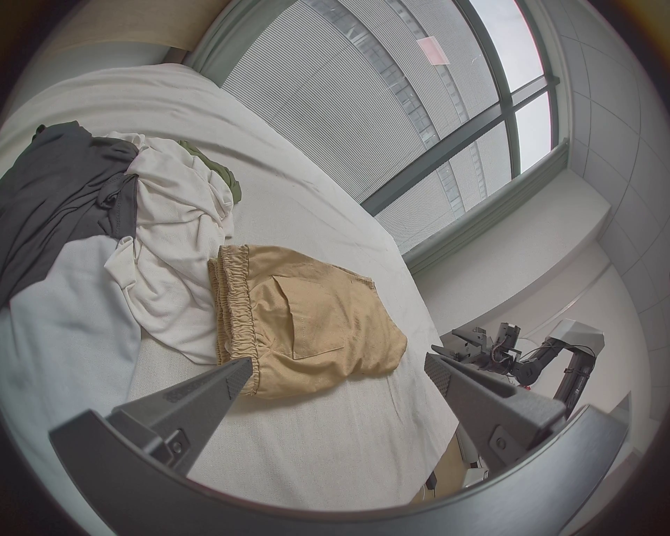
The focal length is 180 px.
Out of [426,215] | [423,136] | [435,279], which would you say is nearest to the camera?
[423,136]

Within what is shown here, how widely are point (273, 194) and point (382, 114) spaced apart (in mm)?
1085

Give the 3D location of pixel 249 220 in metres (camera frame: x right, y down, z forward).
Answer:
(-0.159, -0.088, 0.310)

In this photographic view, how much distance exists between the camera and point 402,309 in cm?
69.0

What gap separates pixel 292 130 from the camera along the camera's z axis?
3.038 feet

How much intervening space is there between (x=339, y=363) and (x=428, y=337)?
2.369 ft

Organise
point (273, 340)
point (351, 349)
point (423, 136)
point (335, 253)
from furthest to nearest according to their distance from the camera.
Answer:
point (423, 136) → point (335, 253) → point (351, 349) → point (273, 340)

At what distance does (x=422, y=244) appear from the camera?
1.720 m

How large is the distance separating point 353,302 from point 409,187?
1.229 m

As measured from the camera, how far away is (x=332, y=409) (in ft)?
0.746

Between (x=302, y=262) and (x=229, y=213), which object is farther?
(x=302, y=262)

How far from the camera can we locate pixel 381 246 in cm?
100.8

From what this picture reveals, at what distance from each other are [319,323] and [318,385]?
89 millimetres

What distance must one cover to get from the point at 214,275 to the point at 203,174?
0.553ft

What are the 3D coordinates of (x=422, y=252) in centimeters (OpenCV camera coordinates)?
(87.7, -15.9, 171.2)

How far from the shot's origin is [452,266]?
70.06 inches

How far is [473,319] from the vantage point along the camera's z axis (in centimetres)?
150.3

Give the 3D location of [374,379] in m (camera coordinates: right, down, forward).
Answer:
(0.081, 0.232, 0.333)

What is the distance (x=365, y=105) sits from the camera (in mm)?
889

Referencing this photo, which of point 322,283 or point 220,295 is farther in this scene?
point 322,283

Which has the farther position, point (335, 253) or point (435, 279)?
point (435, 279)

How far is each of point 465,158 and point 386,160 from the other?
0.713m

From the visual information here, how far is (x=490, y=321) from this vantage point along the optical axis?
5.449ft
